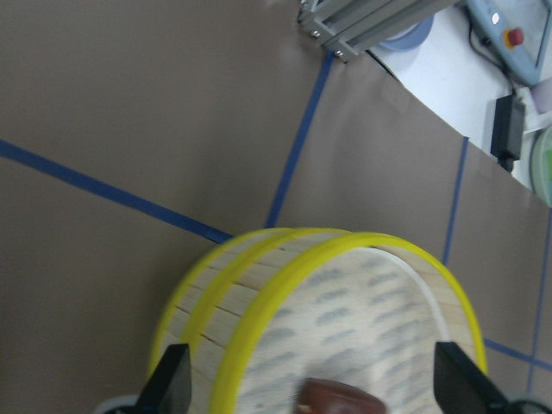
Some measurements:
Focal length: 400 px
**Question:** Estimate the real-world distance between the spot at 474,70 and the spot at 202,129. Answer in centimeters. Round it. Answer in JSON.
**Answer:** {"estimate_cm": 53}

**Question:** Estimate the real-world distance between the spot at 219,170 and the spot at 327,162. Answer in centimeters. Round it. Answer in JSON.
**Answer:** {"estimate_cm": 11}

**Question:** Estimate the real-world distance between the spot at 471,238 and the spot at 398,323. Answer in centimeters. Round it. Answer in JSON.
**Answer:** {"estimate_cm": 25}

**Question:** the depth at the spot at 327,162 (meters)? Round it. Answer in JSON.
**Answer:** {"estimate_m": 0.39}

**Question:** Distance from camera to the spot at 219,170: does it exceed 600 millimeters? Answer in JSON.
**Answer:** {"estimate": false}

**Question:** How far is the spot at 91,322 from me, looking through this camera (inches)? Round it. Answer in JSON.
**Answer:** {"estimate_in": 11}

